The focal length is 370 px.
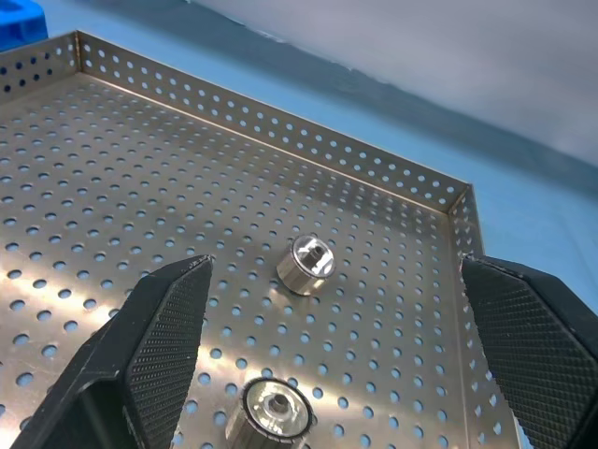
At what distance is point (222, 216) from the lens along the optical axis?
0.280 meters

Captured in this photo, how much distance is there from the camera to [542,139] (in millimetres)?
632

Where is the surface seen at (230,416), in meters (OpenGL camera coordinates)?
(-0.032, -0.096, -0.183)

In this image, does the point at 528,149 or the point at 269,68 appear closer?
the point at 269,68

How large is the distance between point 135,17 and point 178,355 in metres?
0.549

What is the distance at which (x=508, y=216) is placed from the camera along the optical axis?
0.432 m

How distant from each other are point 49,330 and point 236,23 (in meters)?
0.545

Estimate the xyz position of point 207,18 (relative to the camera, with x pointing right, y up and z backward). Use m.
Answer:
(-0.135, 0.318, -0.567)

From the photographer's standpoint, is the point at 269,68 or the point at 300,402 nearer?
the point at 300,402

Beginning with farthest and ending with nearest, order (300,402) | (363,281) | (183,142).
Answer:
(183,142) → (363,281) → (300,402)

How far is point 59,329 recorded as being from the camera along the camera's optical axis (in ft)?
0.617

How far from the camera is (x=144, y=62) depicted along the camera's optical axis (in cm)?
34.1

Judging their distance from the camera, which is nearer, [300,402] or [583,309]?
[583,309]

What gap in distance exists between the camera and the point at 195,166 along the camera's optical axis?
31.2 cm

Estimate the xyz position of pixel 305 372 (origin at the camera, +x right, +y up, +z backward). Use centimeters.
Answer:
(0.6, -8.6, -21.2)

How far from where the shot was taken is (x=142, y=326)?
0.213 ft

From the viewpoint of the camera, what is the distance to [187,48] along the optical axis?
47.6 cm

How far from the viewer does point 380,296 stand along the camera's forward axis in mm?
270

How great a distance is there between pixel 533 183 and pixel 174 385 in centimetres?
58.4

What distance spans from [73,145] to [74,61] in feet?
0.386

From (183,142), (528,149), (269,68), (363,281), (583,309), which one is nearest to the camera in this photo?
(583,309)

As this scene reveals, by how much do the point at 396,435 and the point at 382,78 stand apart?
0.542 m

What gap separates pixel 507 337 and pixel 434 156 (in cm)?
44.4
